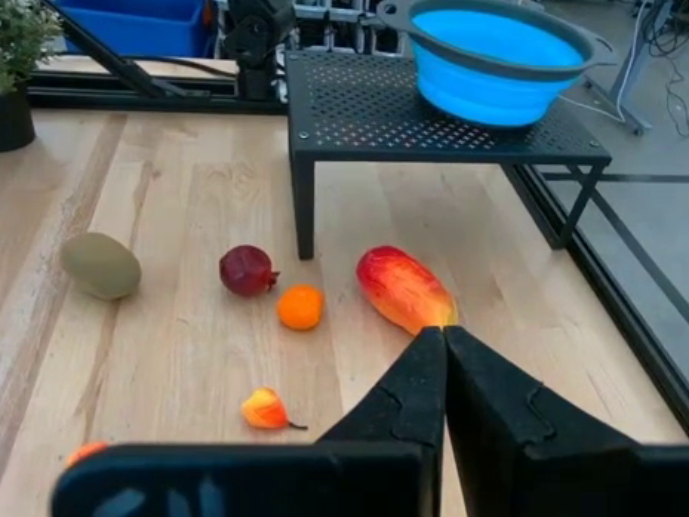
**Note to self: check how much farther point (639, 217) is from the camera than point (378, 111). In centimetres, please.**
163.2

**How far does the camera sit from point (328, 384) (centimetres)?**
41.0

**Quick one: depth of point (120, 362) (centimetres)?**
41.2

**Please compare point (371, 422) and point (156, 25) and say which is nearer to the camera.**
point (371, 422)

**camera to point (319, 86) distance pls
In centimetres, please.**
50.8

